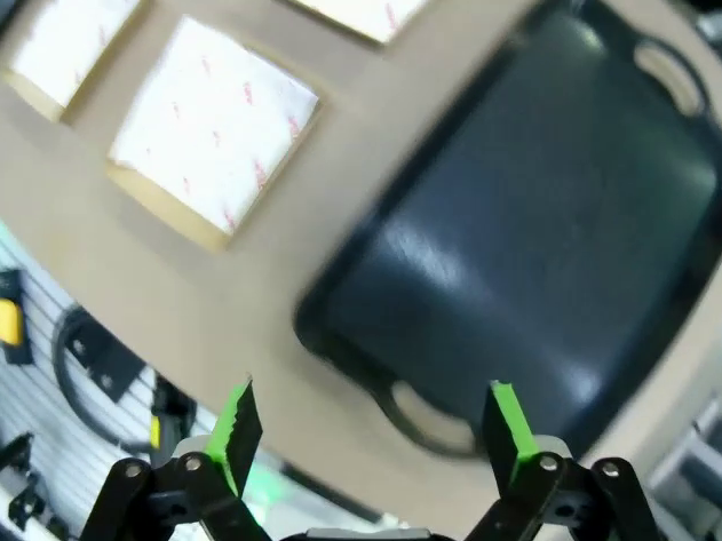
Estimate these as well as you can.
What's the range from the camera to the spot at column 499, row 136? I need it in mm. Number only.
=> 295
Does the photo show a black tray?
=> yep
Point to the can, then give the depth in mm.
=> not visible
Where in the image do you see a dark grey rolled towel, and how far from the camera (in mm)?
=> not in frame
How far back from the lens is the spot at column 509, row 217? I need it in mm. Number only.
=> 302
